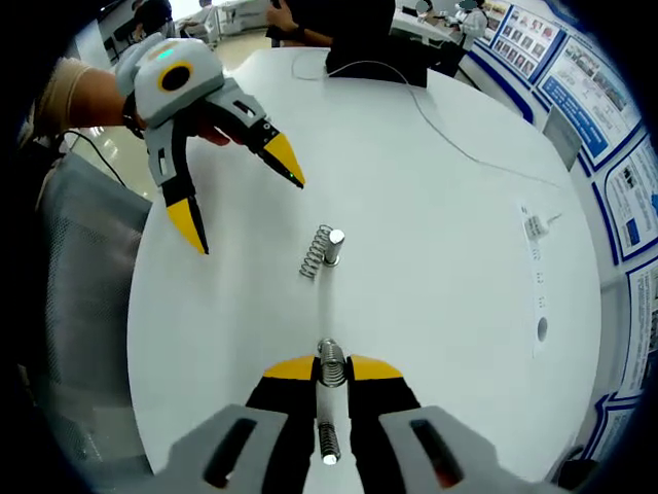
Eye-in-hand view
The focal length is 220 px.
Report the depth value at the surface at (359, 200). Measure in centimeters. 23.7 centimeters
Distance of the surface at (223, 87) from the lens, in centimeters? 13.1 centimeters
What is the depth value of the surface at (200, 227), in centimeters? 14.6 centimeters
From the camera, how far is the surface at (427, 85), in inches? 14.4 inches
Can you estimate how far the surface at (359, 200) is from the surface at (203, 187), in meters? 0.191 meters
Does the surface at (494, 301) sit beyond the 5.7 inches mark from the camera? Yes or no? yes
